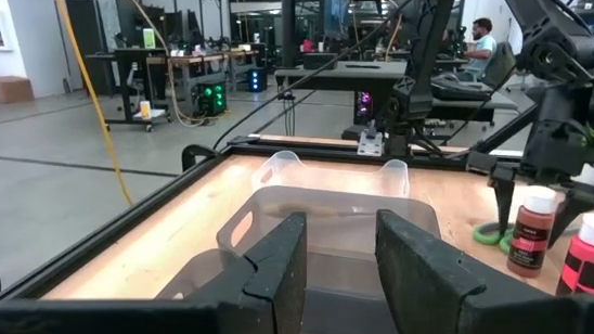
From where this photo was taken, how far away is pixel <221, 35>? Report lengths in meters. Just the number. Answer: 5.04
what depth is pixel <565, 55> at
Report lengths in meters. Just the number. Answer: 0.39
camera to pixel <0, 66> distance pls
Report lengths in meters. Just the number. Answer: 4.99
I'm trying to figure out if pixel <273, 9> or pixel <157, 164> is closer to the camera. Which? Answer: pixel <157, 164>
Who's farther from the camera here, pixel <180, 200> or pixel <581, 311>? Answer: pixel <180, 200>
